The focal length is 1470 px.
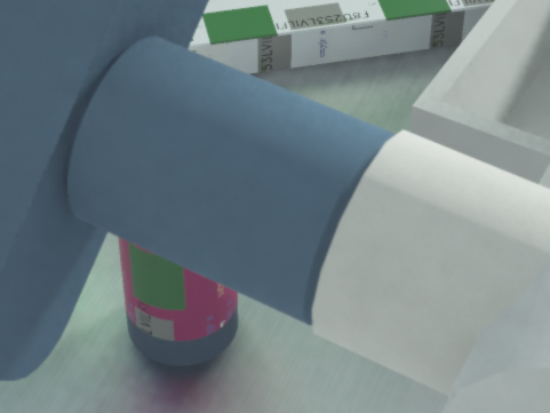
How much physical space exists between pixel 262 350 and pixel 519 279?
260mm

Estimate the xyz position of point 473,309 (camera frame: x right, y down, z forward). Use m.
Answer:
(0.044, 0.023, 0.327)

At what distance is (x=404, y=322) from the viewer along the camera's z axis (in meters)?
0.335

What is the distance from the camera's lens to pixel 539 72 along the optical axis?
691mm

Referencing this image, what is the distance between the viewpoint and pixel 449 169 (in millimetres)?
341

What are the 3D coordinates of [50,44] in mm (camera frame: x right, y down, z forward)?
(-55, -40, 360)

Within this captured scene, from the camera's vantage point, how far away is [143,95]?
35.5cm

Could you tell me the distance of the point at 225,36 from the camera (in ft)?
2.233

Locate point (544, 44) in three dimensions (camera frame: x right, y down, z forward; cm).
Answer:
(12.4, -7.5, 68.0)

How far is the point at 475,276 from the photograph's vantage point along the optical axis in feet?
1.073

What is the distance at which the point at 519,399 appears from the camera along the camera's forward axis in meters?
0.309

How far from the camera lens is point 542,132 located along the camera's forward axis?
0.662 metres

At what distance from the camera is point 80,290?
40.7 centimetres
